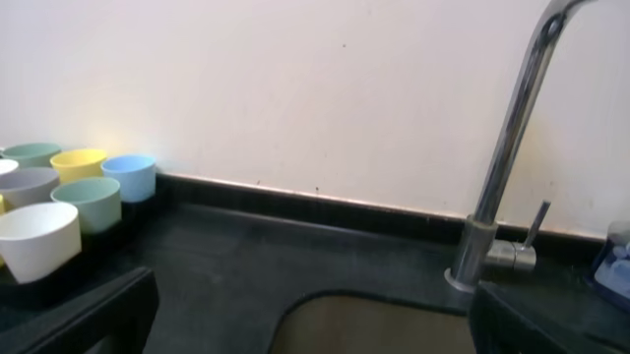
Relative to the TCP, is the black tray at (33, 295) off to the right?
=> no
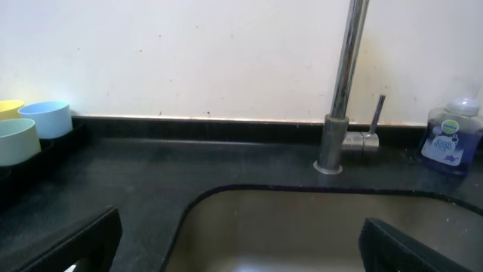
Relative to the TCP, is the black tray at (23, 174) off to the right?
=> no
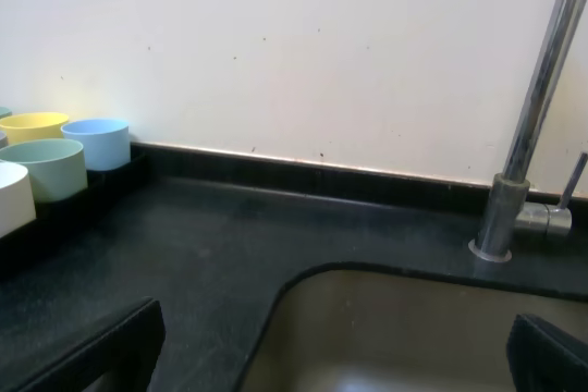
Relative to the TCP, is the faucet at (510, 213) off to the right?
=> yes
